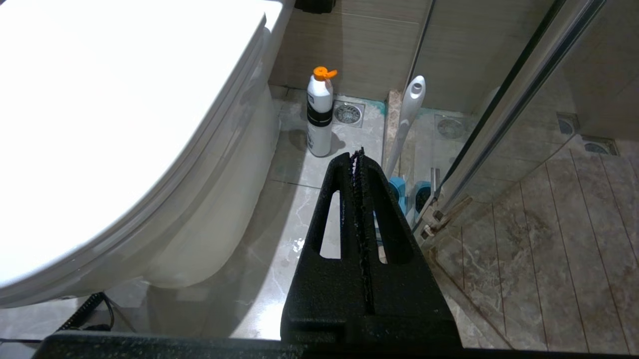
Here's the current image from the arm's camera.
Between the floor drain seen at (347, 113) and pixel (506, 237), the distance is 56.4 cm.
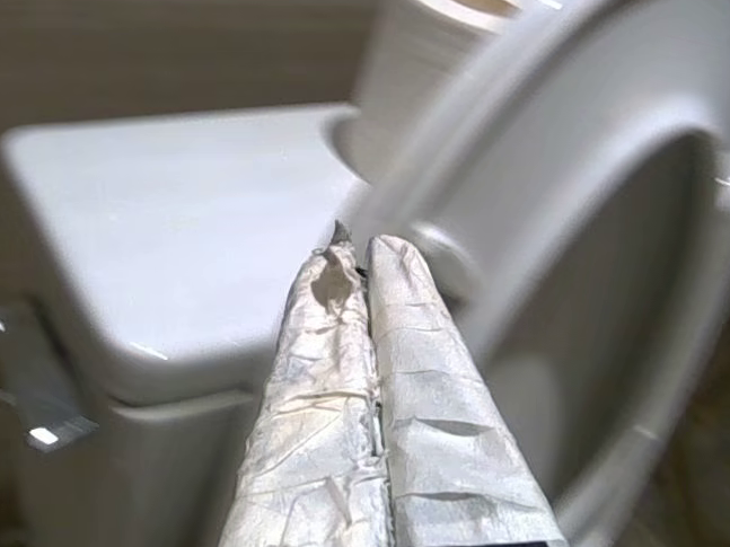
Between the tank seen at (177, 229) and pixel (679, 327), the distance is 31.1 cm.
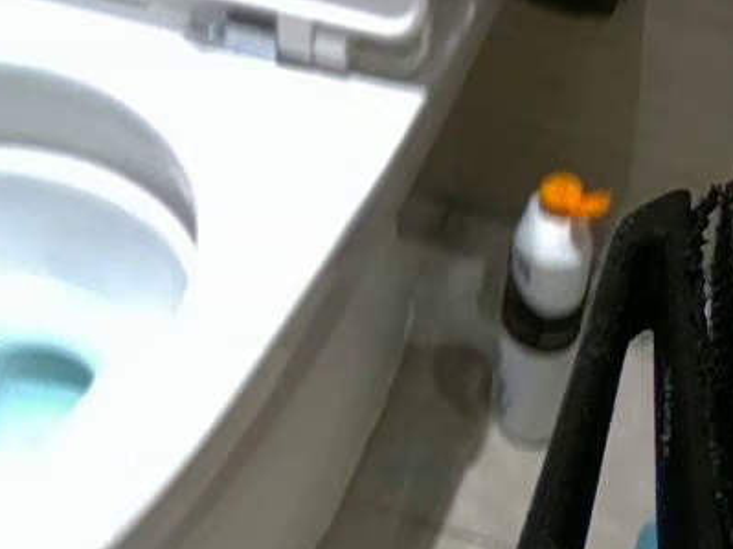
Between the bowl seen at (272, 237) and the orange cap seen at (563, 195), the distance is 29.8 cm.
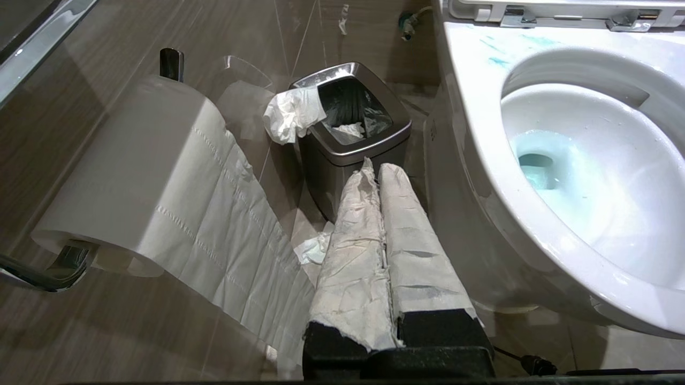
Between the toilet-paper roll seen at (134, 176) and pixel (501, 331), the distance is 74.6 cm.
